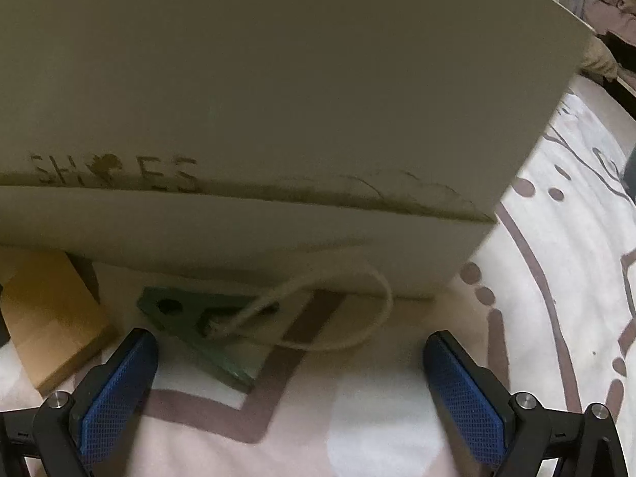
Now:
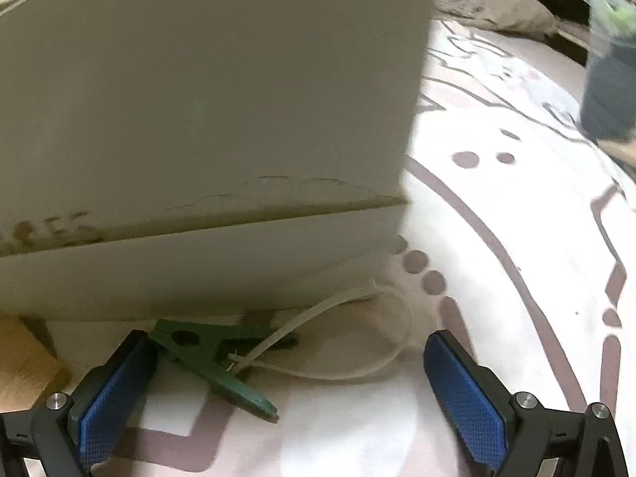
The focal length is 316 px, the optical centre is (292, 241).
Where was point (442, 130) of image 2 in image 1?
hidden
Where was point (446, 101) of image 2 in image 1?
hidden
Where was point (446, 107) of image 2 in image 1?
hidden
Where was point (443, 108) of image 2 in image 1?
hidden
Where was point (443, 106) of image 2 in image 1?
hidden
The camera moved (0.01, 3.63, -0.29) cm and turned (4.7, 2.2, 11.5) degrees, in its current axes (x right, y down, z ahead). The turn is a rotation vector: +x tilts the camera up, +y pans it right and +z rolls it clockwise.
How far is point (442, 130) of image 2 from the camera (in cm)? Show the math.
In image 1: hidden, so can't triangulate
Estimated depth ~ 17.2 cm
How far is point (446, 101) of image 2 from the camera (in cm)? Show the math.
In image 1: hidden, so can't triangulate
Estimated depth ~ 20.9 cm
